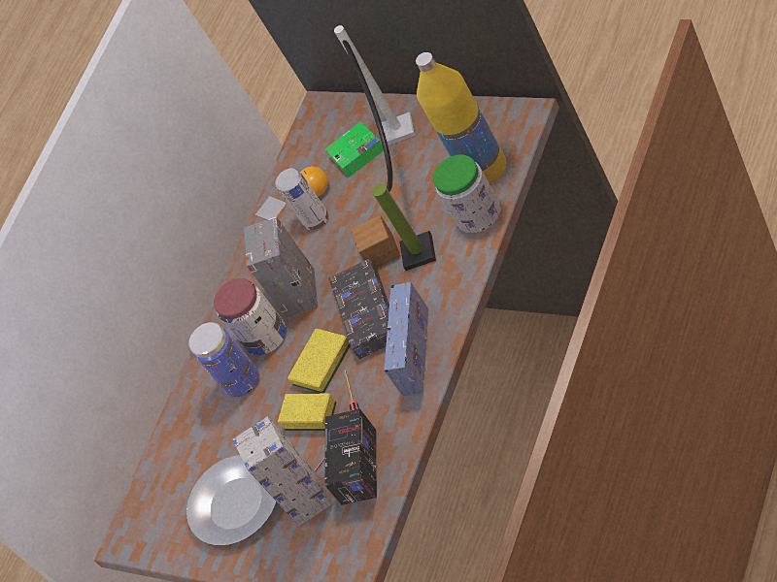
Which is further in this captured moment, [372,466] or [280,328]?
[280,328]

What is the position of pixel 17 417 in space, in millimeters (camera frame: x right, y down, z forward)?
(-662, 227, 3148)

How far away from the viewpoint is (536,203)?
3.66 meters

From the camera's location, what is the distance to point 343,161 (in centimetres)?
337.8

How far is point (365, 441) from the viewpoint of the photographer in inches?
116.45

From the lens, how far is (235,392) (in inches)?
124.62

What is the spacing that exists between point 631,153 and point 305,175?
1.15 meters

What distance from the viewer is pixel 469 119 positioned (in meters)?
3.12

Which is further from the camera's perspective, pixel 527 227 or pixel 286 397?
pixel 527 227

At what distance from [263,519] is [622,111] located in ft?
5.74

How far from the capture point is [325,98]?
3.54 metres

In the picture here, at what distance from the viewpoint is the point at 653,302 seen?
9.664 ft

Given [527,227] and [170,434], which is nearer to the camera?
[170,434]

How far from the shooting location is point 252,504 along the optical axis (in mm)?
3031

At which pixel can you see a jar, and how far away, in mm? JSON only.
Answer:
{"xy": [250, 316], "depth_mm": 3128}

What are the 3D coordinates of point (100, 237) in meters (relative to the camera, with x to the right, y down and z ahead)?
(-0.541, -0.101, 3.308)

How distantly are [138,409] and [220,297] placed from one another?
0.42 metres

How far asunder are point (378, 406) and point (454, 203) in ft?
1.27
